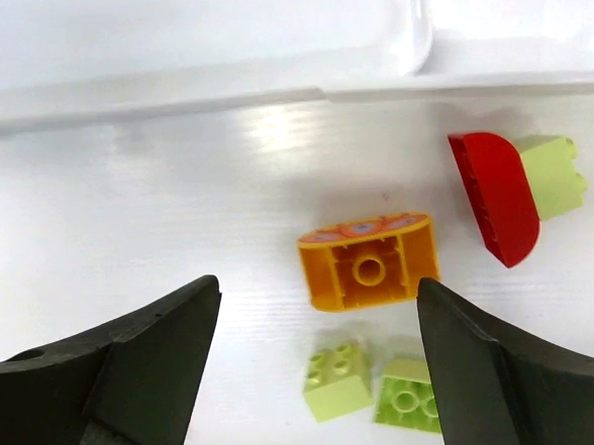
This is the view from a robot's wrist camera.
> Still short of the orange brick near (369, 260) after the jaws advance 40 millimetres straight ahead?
No
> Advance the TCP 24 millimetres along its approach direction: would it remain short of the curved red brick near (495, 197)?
Yes
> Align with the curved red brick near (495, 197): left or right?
Right
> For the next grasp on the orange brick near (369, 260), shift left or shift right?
Right
